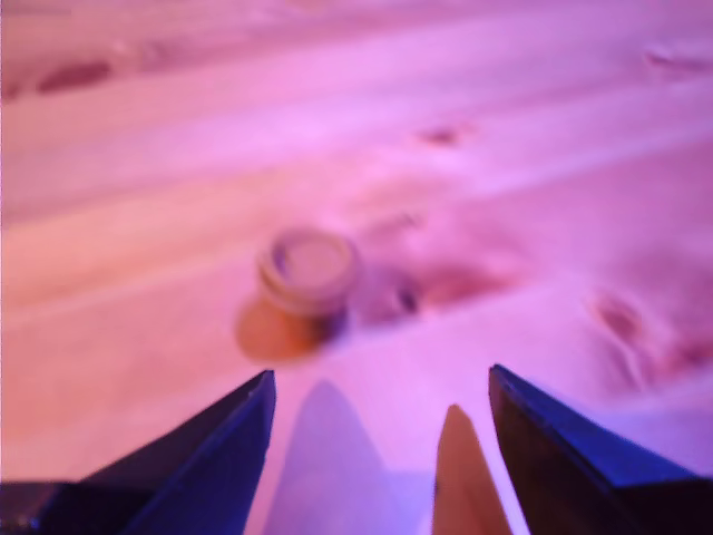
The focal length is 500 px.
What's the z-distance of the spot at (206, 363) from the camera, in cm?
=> roughly 15.4 cm
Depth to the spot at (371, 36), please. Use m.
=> roughly 0.288 m
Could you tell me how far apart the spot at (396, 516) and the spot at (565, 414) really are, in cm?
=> roughly 5.3 cm
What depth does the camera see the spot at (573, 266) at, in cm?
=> roughly 17.9 cm
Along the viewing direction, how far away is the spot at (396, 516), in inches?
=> roughly 5.0 in
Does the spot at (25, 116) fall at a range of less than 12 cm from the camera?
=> no
